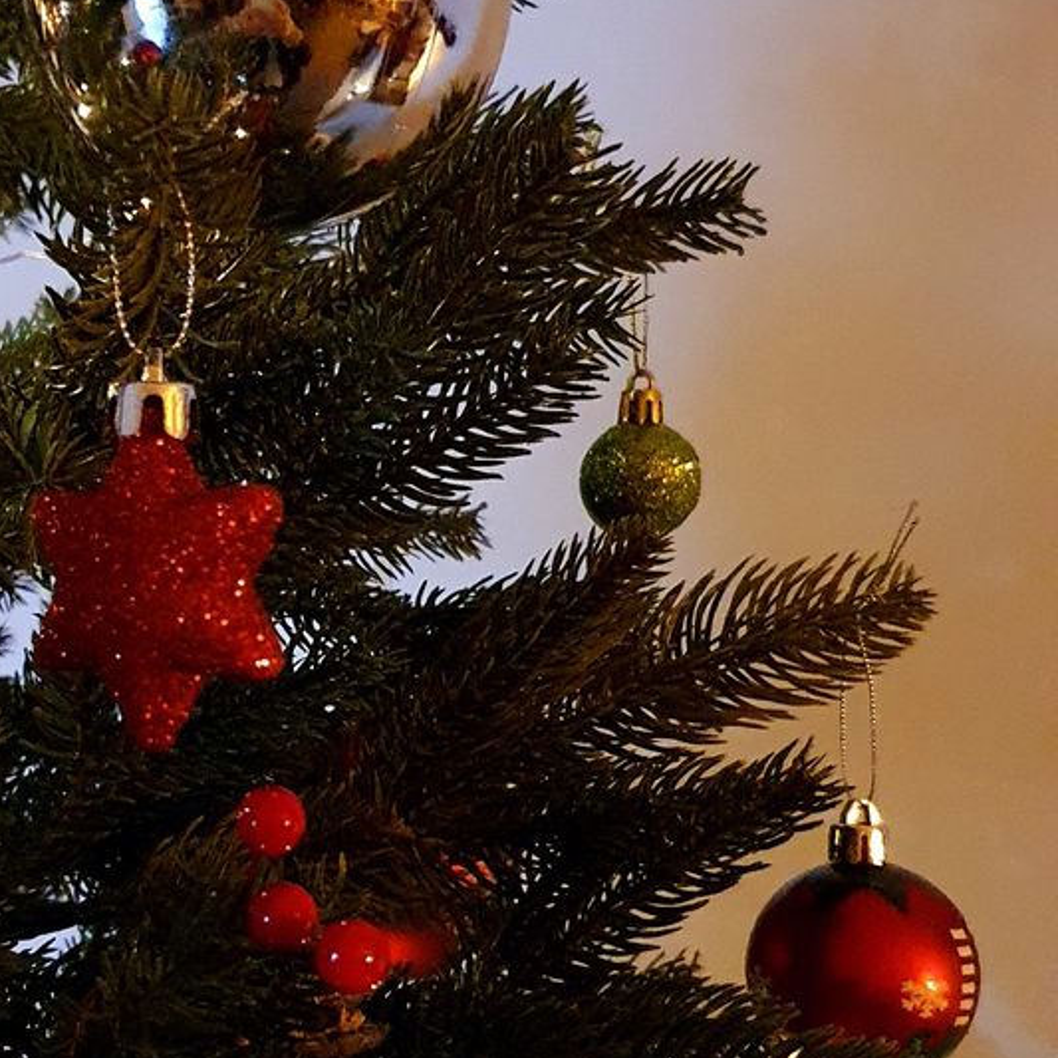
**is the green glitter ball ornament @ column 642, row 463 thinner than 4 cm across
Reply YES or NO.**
YES.

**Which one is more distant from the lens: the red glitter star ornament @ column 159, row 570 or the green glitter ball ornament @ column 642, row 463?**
green glitter ball ornament

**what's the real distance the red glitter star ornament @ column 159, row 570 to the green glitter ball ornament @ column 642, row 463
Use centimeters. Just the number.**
30.4

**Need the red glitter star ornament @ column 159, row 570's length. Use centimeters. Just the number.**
6.2

